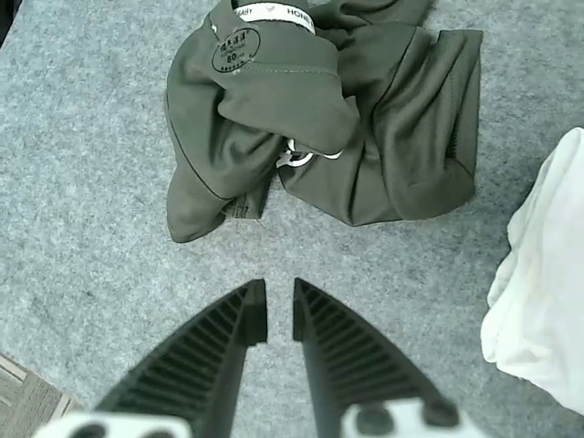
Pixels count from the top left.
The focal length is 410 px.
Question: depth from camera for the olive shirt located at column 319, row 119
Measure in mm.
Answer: 178 millimetres

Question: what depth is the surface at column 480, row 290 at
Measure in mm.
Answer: 226 millimetres

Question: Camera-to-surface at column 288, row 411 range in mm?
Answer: 241 millimetres

